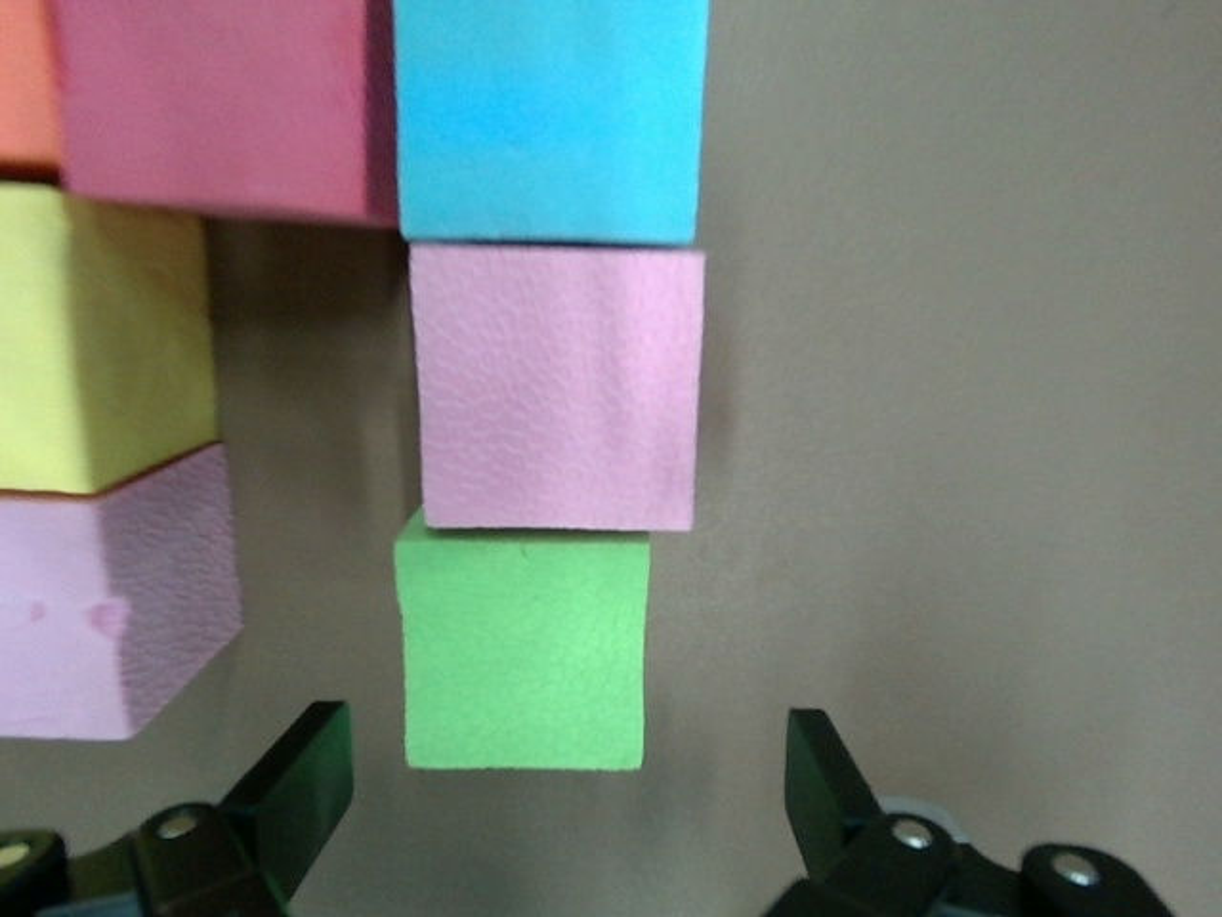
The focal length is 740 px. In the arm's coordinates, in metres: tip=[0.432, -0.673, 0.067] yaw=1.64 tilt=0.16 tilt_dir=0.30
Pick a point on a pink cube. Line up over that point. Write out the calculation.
Pink cube: pixel (210, 106)
Where the gripper would land: (571, 718)
Error right in the picture ~ -0.065 m
Error up in the picture ~ 0.135 m
Picture right, in the arm's axes = (cos(yaw), sin(yaw)) = (cos(1.64), sin(1.64)) = (-0.069, 0.998)
Picture up, in the arm's axes = (-sin(yaw), cos(yaw)) = (-0.998, -0.069)
Move = error right * picture right + error up * picture up = -0.065 * (-0.069, 0.998) + 0.135 * (-0.998, -0.069) = (-0.130, -0.074) m
Goal = tip + move = (0.432, -0.673) + (-0.130, -0.074) = (0.302, -0.747) m
Distance to move = sqrt((-0.130)**2 + (-0.074)**2) = 0.150 m
Lined up already (within 0.02 m)? 0.150 >= 0.02, so no
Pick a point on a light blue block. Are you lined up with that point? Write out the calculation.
Light blue block: pixel (548, 113)
Where the gripper would land: (571, 718)
Error right in the picture ~ 0.000 m
Error up in the picture ~ 0.132 m
Picture right, in the arm's axes = (cos(yaw), sin(yaw)) = (cos(1.64), sin(1.64)) = (-0.069, 0.998)
Picture up, in the arm's axes = (-sin(yaw), cos(yaw)) = (-0.998, -0.069)
Move = error right * picture right + error up * picture up = 0.000 * (-0.069, 0.998) + 0.132 * (-0.998, -0.069) = (-0.132, -0.009) m
Goal = tip + move = (0.432, -0.673) + (-0.132, -0.009) = (0.300, -0.682) m
Distance to move = sqrt((-0.132)**2 + (-0.009)**2) = 0.132 m
Lined up (within 0.02 m)? 0.132 >= 0.02, so no
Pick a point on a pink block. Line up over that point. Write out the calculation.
Pink block: pixel (121, 577)
Where the gripper would land: (571, 718)
Error right in the picture ~ -0.103 m
Error up in the picture ~ 0.036 m
Picture right, in the arm's axes = (cos(yaw), sin(yaw)) = (cos(1.64), sin(1.64)) = (-0.069, 0.998)
Picture up, in the arm's axes = (-sin(yaw), cos(yaw)) = (-0.998, -0.069)
Move = error right * picture right + error up * picture up = -0.103 * (-0.069, 0.998) + 0.036 * (-0.998, -0.069) = (-0.029, -0.105) m
Goal = tip + move = (0.432, -0.673) + (-0.029, -0.105) = (0.403, -0.778) m
Distance to move = sqrt((-0.029)**2 + (-0.105)**2) = 0.109 m
Lined up already (within 0.02 m)? 0.109 >= 0.02, so no
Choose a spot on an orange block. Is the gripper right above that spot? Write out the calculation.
Orange block: pixel (35, 67)
Where the gripper would land: (571, 718)
Error right in the picture ~ -0.095 m
Error up in the picture ~ 0.141 m
Picture right, in the arm's axes = (cos(yaw), sin(yaw)) = (cos(1.64), sin(1.64)) = (-0.069, 0.998)
Picture up, in the arm's axes = (-sin(yaw), cos(yaw)) = (-0.998, -0.069)
Move = error right * picture right + error up * picture up = -0.095 * (-0.069, 0.998) + 0.141 * (-0.998, -0.069) = (-0.134, -0.105) m
Goal = tip + move = (0.432, -0.673) + (-0.134, -0.105) = (0.298, -0.778) m
Distance to move = sqrt((-0.134)**2 + (-0.105)**2) = 0.170 m
Lined up (within 0.02 m)? 0.170 >= 0.02, so no
